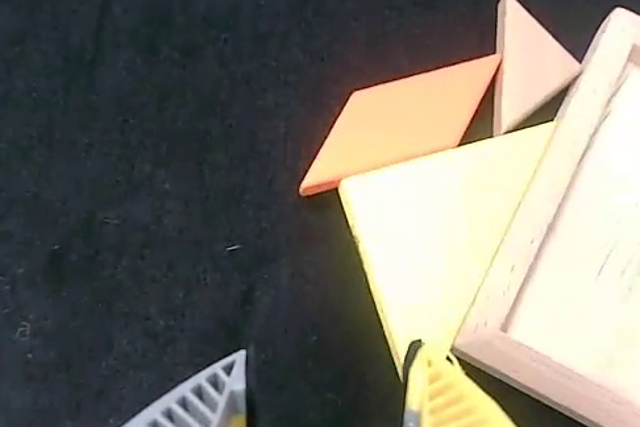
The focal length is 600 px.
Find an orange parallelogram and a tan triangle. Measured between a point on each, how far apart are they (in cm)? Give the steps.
Orange parallelogram: at (404, 121), depth: about 18.1 cm
Tan triangle: at (528, 63), depth: about 18.3 cm
Offset in the image plane: about 4.2 cm
Depth offset = 18.3 - 18.1 = 0.2 cm
Straight-line distance = sqrt(offset in the image plane^2 + depth offset^2) = sqrt(4.2^2 + 0.2^2) = 4.2 cm
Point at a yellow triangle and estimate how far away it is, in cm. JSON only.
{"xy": [444, 232], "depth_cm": 17.4}
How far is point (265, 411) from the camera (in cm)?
16.6
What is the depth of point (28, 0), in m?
0.191
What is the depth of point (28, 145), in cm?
18.1
